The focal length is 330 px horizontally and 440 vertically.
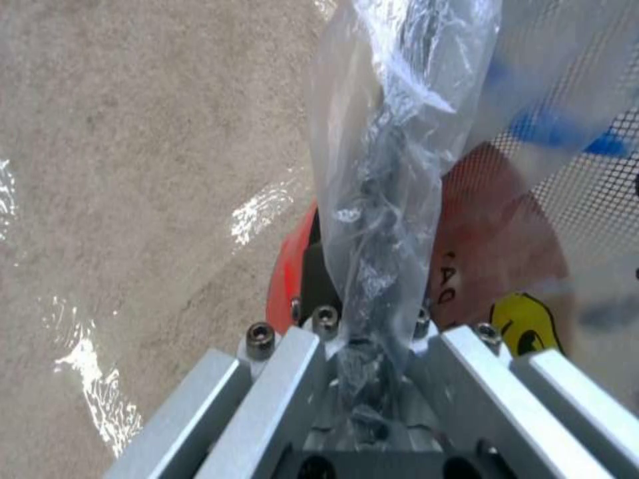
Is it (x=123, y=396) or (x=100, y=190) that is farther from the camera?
(x=100, y=190)

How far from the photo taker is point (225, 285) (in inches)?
18.17

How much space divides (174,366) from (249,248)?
15.5 centimetres

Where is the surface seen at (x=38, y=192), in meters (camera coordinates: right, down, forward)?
(-0.367, -0.046, 0.422)

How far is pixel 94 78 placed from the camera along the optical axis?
474mm

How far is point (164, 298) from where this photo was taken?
43.6 cm

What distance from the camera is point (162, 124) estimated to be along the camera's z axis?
48.7 cm

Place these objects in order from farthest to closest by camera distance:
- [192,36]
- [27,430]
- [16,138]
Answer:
[192,36] > [16,138] > [27,430]

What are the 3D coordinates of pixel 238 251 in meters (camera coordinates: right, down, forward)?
(-0.118, 0.013, 0.477)

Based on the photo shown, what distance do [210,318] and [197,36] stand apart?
13.73 inches

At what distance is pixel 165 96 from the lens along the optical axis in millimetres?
497

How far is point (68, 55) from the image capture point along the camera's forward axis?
47.1 cm

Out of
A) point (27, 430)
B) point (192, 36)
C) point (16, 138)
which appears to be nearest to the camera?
point (27, 430)

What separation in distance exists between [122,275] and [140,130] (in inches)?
6.39

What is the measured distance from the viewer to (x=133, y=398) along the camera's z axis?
40.1 centimetres

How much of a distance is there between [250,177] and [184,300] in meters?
0.168

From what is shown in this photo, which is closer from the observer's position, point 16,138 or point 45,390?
point 45,390

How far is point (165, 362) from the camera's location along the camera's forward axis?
42.0 centimetres

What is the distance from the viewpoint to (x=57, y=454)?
0.369 meters

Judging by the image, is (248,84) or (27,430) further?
(248,84)

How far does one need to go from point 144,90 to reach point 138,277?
21.6 cm

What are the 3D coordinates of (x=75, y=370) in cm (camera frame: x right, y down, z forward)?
(-29.5, 11.9, 39.1)

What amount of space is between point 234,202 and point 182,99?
0.488 ft
